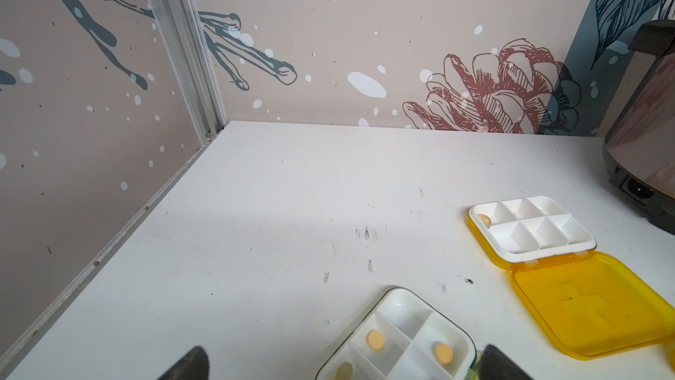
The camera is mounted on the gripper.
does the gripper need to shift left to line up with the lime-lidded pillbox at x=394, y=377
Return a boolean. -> False
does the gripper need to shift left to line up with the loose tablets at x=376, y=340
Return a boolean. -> False
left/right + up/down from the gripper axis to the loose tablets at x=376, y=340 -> 2.4cm to the right; 7.4cm down.
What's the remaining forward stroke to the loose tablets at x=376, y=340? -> Roughly 6.4cm.
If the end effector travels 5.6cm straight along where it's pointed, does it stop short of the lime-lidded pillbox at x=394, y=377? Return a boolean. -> False
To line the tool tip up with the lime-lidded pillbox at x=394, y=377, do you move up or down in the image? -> Down.
